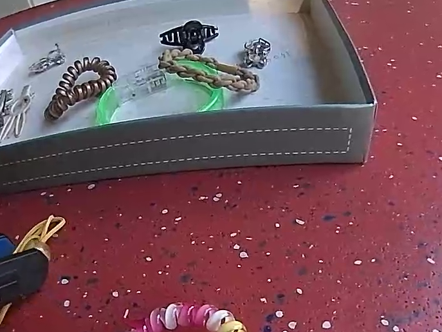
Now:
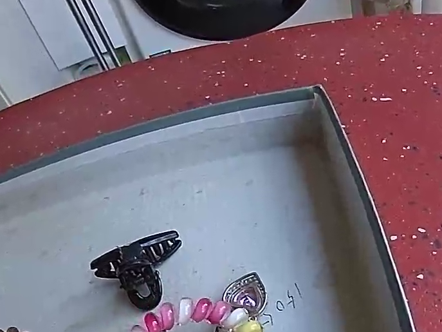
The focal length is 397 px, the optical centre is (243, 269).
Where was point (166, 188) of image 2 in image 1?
[209, 22]
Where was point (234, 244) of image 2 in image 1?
[251, 40]
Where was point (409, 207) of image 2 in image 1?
[359, 40]
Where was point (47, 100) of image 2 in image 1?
out of view
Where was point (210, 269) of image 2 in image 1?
[236, 47]
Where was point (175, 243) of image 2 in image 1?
[216, 34]
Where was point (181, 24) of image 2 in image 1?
out of view
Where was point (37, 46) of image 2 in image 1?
out of view
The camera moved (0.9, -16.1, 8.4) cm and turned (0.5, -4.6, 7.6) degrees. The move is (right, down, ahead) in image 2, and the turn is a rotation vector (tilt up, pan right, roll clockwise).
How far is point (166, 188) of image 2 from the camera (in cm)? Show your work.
Match in image 1: (209, 22)
Lens distortion: too large to triangulate
Estimated depth ≈ 21.1 cm
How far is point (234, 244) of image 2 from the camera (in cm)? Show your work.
Match in image 1: (251, 40)
Lens distortion: too large to triangulate
Estimated depth ≈ 18.2 cm
